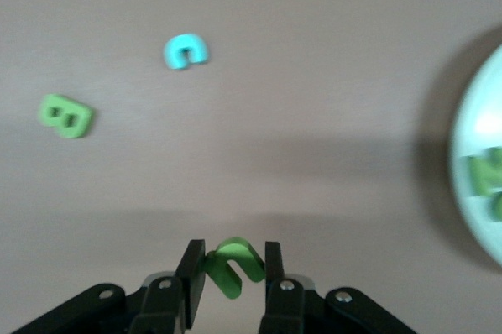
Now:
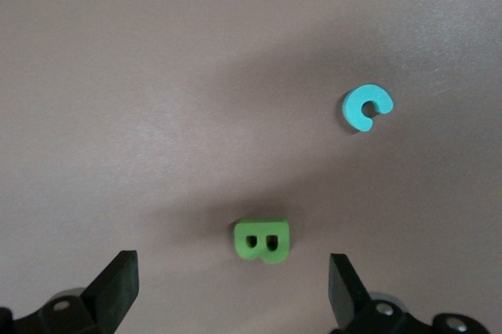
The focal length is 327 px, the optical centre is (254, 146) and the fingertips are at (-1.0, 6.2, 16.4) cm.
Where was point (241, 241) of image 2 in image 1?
[44, 108]
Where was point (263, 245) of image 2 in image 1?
[61, 119]
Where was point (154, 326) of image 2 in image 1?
out of view
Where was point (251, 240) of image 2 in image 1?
[53, 111]
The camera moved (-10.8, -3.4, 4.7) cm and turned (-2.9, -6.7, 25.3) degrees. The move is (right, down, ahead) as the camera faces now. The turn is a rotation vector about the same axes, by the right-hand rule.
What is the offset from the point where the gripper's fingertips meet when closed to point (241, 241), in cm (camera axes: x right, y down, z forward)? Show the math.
In image 1: (44, 108)
Lens distortion: small
Without the rotation = (44, 108) rotated by (2.9, 6.7, -25.3) degrees = (94, 174)
Shift in x = 94 - 241 = -147 px
Pixels from centre = 94 - 254 = -160 px
Depth = (focal length * move right - pixels from centre * move ahead) / shift = (327 * (-10.8) - (-160) * 4.7) / (-147) = (-3531.6 - (-752)) / (-147) = -2779.6 / (-147) = 18.9 cm
Right of the camera = (x - centre x) * depth / focal length = (241 - 254) * 18.9 / 327 = -0.8 cm
Down from the camera = (y - centre y) * depth / focal length = (241 - 146) * 18.9 / 327 = 5.5 cm
Offset = (right, down, depth) - fingertips = (-0.8, 5.5, 18.9) - (-1.0, 6.2, 16.4) = (0.2, -0.7, 2.5) cm
If I closed now, would that point be between the fingertips? no
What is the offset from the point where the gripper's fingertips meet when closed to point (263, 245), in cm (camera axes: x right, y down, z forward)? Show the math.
In image 1: (61, 119)
Lens distortion: small
Without the rotation = (61, 119) rotated by (2.9, 6.7, -25.3) degrees = (112, 177)
Shift in x = 112 - 263 = -151 px
Pixels from centre = 112 - 254 = -142 px
Depth = (focal length * move right - pixels from centre * move ahead) / shift = (327 * (-10.8) - (-142) * 4.7) / (-151) = (-3531.6 - (-667.4)) / (-151) = -2864.2 / (-151) = 19.0 cm
Right of the camera = (x - centre x) * depth / focal length = (263 - 254) * 19.0 / 327 = 0.5 cm
Down from the camera = (y - centre y) * depth / focal length = (245 - 146) * 19.0 / 327 = 5.8 cm
Offset = (right, down, depth) - fingertips = (0.5, 5.8, 19.0) - (-1.0, 6.2, 16.4) = (1.5, -0.4, 2.6) cm
If I closed now, would that point be between the fingertips? no
